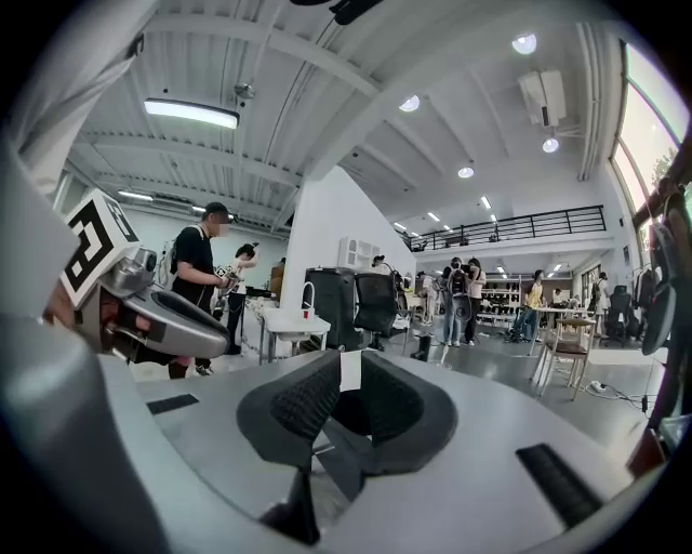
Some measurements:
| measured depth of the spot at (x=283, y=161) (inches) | 91 |
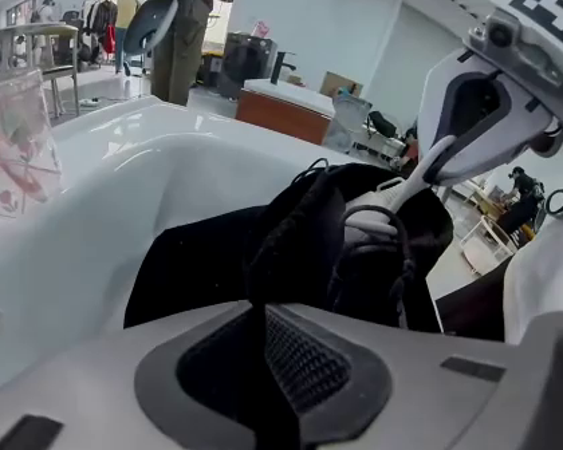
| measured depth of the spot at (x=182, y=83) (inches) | 46 |
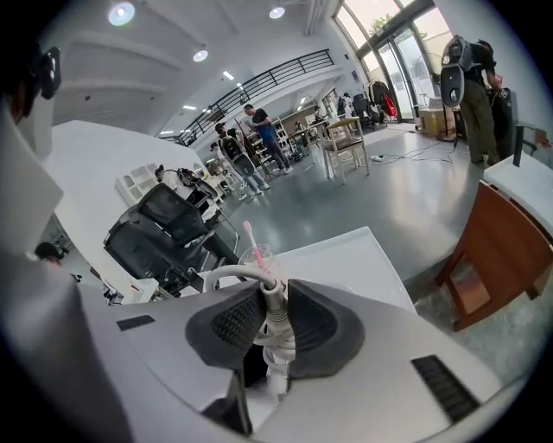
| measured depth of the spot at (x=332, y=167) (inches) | 67 |
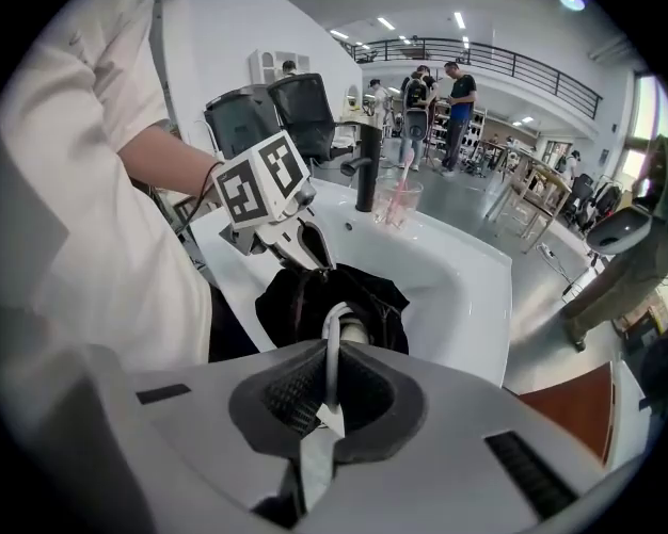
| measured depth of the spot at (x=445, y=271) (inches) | 10 |
